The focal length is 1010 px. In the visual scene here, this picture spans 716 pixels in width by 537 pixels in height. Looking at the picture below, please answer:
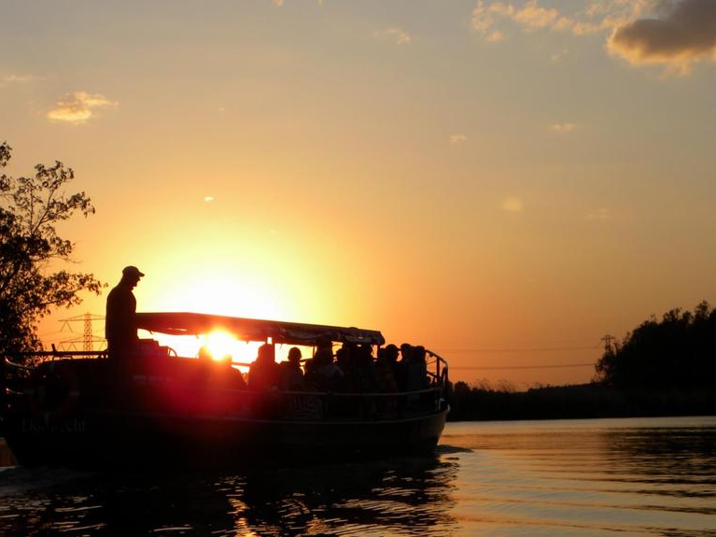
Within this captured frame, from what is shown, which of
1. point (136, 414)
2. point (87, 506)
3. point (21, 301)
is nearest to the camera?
point (87, 506)

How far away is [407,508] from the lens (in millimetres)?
12467

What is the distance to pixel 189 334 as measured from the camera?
21493mm

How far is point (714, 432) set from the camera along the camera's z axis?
34441 mm

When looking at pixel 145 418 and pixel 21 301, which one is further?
pixel 21 301

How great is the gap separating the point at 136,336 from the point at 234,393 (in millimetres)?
2125

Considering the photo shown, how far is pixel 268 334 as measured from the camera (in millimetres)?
20942

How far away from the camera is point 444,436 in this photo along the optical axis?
3980cm

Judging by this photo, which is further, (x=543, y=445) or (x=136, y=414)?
(x=543, y=445)

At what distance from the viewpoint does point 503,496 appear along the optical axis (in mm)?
13730

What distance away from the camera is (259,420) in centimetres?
1846

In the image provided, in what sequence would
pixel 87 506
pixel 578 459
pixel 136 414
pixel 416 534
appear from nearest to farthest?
pixel 416 534, pixel 87 506, pixel 136 414, pixel 578 459

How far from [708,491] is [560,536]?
182 inches

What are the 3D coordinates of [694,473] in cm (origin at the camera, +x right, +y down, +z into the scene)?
(563, 342, 1683)

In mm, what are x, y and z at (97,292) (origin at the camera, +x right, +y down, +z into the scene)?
(-9833, 917, 38085)

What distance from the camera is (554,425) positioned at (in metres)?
51.3

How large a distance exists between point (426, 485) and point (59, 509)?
5.80 meters

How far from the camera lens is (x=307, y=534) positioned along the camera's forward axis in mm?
10329

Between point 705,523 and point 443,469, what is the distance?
951 cm

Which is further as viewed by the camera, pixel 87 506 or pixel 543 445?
pixel 543 445

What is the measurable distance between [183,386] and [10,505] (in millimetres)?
4349

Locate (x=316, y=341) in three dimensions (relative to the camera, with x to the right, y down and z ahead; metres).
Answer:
(-0.86, 1.53, 21.21)

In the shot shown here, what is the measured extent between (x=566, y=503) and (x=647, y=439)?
62.2 ft
